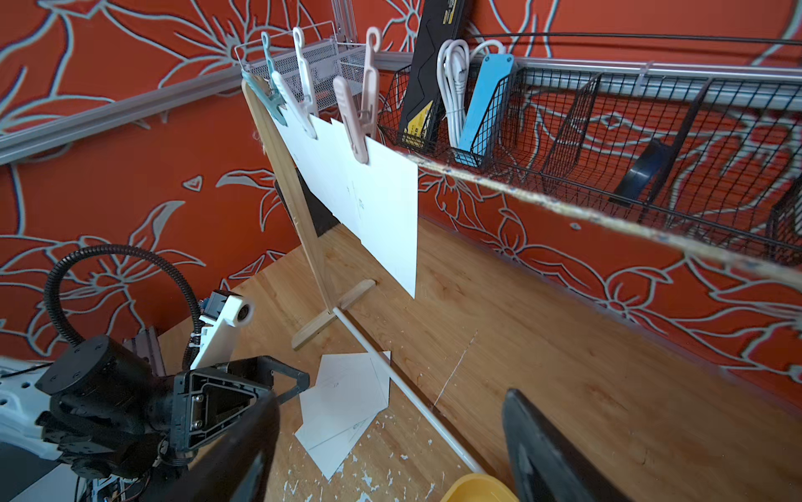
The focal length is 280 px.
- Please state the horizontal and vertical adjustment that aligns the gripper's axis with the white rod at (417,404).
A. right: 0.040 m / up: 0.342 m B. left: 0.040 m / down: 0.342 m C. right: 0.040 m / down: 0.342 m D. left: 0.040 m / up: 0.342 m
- C
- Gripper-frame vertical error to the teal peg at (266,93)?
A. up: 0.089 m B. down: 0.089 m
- A
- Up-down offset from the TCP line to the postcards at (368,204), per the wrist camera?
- Up: 0.004 m
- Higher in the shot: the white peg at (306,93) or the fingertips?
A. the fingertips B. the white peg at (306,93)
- B
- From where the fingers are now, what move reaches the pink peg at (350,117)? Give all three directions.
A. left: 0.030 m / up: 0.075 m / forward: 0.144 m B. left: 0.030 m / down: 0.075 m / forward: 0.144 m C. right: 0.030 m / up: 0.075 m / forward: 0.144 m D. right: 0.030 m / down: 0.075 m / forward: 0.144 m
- A
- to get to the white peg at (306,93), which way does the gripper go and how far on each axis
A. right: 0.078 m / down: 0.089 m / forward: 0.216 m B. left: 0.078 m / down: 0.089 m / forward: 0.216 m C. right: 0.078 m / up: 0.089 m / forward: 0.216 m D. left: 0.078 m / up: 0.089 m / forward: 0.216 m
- D
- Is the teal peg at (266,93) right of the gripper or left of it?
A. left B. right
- A
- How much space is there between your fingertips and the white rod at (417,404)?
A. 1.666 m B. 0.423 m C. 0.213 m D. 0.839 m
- B
